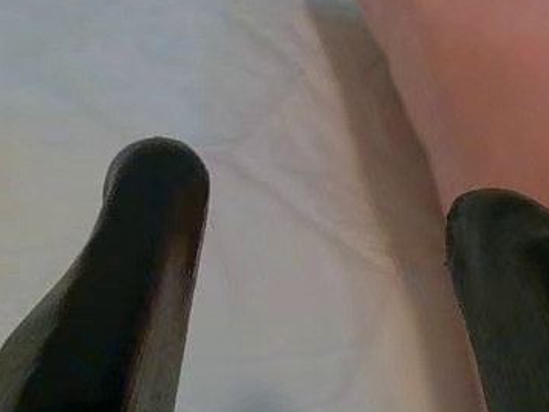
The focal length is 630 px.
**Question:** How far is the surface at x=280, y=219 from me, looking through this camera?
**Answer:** The camera is 27.0 centimeters from the surface at x=280, y=219.

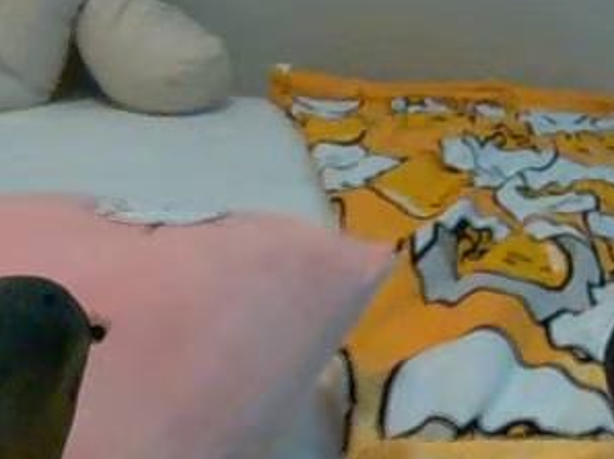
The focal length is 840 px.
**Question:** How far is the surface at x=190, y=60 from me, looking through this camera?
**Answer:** The camera is 106.1 centimeters from the surface at x=190, y=60.

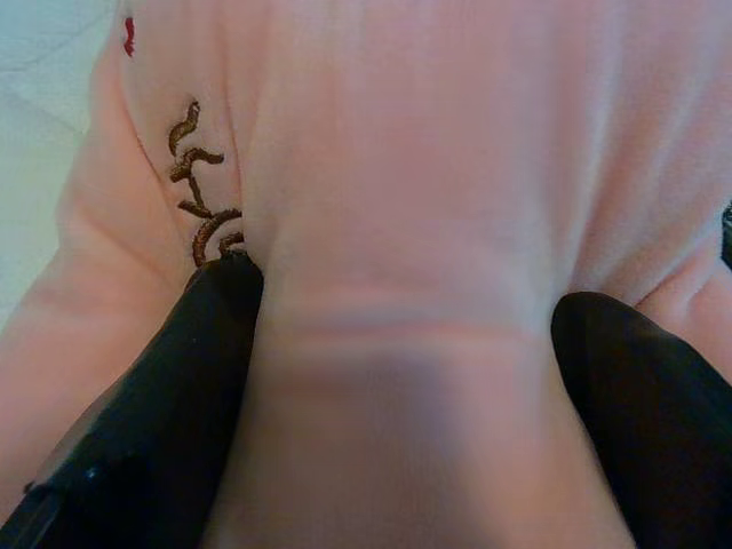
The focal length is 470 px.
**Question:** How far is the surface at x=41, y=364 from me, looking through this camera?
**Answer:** The camera is 8.6 centimeters from the surface at x=41, y=364.

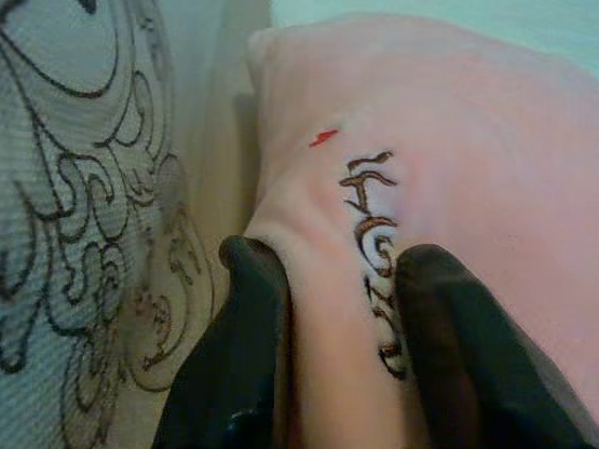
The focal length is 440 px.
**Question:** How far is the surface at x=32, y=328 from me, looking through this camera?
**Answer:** The camera is 8.9 centimeters from the surface at x=32, y=328.

